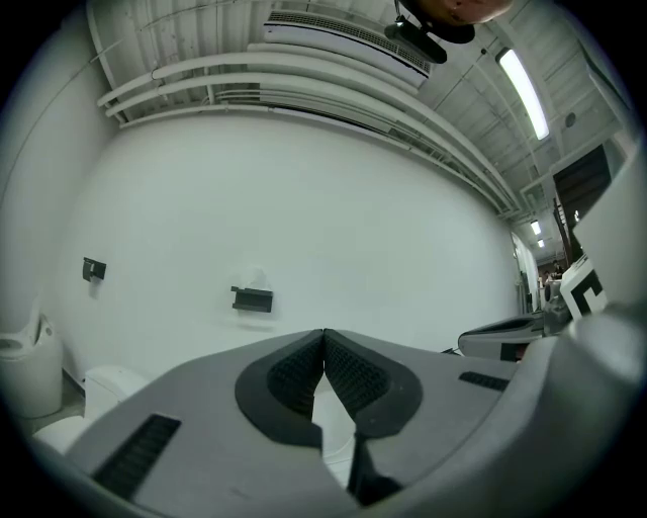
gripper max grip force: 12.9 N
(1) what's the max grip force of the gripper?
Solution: The gripper's max grip force is 12.9 N.
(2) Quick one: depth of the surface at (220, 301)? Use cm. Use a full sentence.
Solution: Seen from the camera, the surface at (220, 301) lies at a depth of 61.1 cm.
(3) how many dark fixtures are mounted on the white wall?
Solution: Two
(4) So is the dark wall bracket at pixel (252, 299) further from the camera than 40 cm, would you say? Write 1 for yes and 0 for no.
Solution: 1
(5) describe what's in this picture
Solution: A fisheye view over a grey gripper with black ridged jaws, facing a plain white wall with small dark fixtures, white pipes running near the ceiling and a bright strip light at upper right.
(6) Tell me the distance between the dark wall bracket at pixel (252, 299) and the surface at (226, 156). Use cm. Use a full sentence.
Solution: As the crow flies, the dark wall bracket at pixel (252, 299) to the surface at (226, 156) is 94.0 cm.
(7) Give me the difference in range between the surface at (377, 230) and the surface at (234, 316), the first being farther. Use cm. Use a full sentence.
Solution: Along the viewing axis, the surface at (377, 230) lies beyond the surface at (234, 316) by 31.9 cm.
